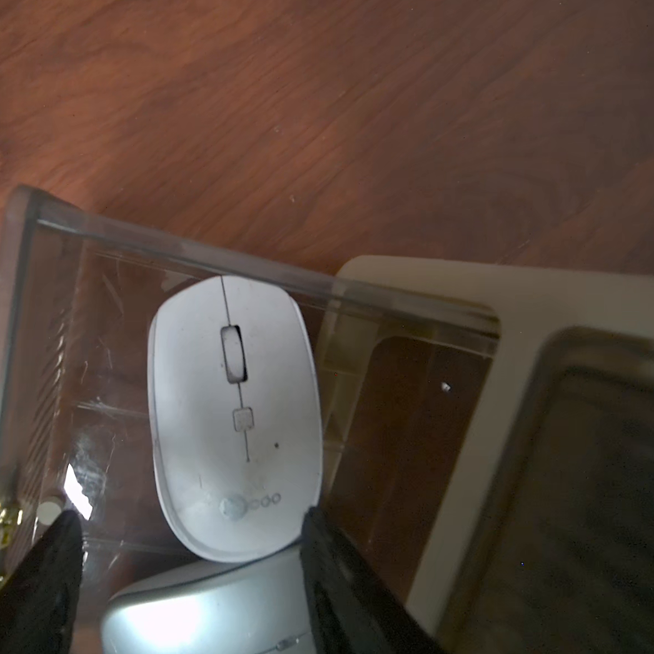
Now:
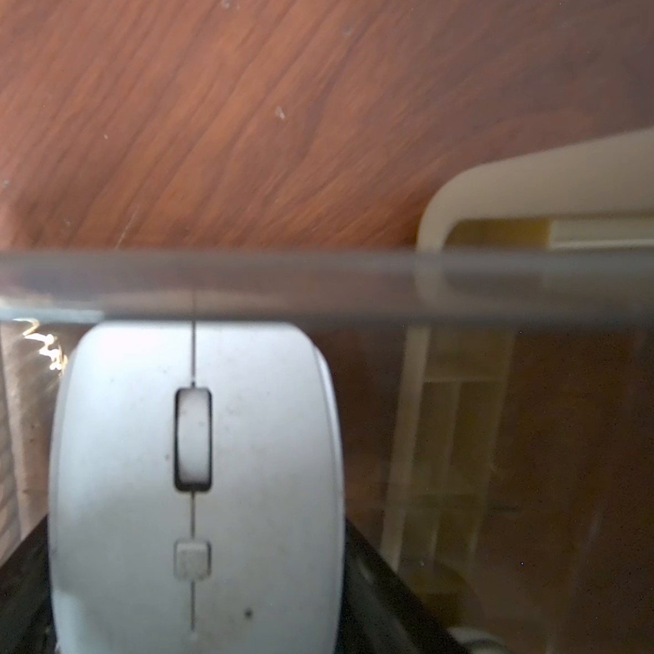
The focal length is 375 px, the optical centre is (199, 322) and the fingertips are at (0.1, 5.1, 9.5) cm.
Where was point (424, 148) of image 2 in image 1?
[362, 241]
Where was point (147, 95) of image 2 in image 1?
[221, 165]
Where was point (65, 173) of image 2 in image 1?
[160, 195]
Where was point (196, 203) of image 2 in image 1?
[233, 236]
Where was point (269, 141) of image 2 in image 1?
[282, 212]
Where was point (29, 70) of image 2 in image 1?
[155, 128]
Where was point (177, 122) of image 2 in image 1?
[234, 185]
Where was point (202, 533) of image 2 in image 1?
[246, 404]
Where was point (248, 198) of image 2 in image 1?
[263, 242]
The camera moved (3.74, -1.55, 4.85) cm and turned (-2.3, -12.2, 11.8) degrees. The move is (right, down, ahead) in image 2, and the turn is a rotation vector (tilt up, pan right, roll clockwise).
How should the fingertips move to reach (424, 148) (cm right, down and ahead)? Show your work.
In image 1: (362, 241)
Lens distortion: small, but non-square pixels can throw off triangulation
Estimated depth ≈ 9.2 cm
Right of the camera ≈ 5.5 cm
Down from the camera ≈ -4.0 cm
Offset = (right, down, depth) - fingertips = (5.5, -4.0, 9.2) - (0.1, 5.1, 9.5) = (5.4, -9.1, -0.3) cm
Would the fingertips close on that exact spot? no
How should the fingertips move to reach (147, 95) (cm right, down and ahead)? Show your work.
In image 1: (221, 165)
Lens distortion: small
With the camera's turn undone = (221, 165) rotated by (2.3, 12.2, -11.8) degrees = (268, 133)
Parallax in x = 268 - 147 = 121 px
Pixels from centre = 268 - 199 = 69 px
Depth = (focal length · move right - pixels from centre · move ahead) / parallax = (375 · 3.74 - 69 · 4.85) / 121 = (1402.5 - 334.65) / 121 = 1067.85 / 121 = 8.8 cm
Right of the camera ≈ -1.2 cm
Down from the camera ≈ -5.0 cm
Offset = (right, down, depth) - fingertips = (-1.2, -5.0, 8.8) - (0.1, 5.1, 9.5) = (-1.3, -10.1, -0.7) cm
Would the fingertips close on that exact spot? no
